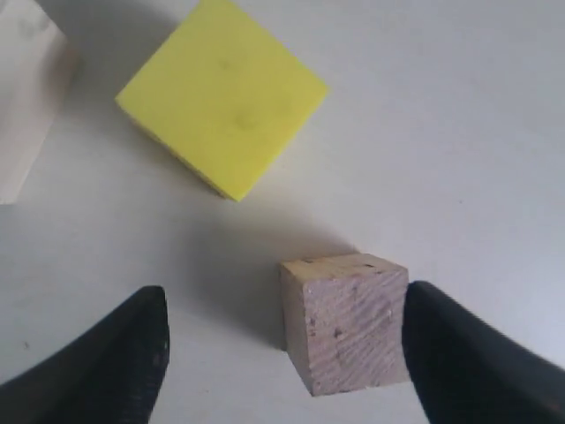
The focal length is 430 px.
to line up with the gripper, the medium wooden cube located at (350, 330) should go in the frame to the left.
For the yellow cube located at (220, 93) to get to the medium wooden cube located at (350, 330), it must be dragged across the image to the right.
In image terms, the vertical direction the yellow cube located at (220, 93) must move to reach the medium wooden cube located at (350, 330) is down.
